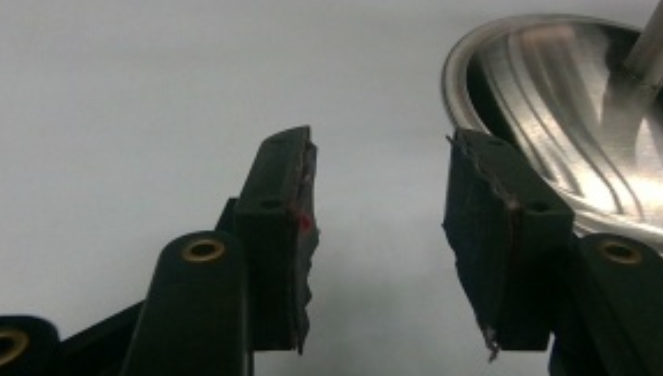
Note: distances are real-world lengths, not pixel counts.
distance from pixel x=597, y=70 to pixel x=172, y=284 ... 21 centimetres
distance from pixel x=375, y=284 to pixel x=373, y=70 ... 10 centimetres
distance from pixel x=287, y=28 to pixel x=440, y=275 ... 14 centimetres
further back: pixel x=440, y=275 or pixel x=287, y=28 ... pixel x=287, y=28
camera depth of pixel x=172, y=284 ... 6 centimetres
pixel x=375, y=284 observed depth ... 14 centimetres
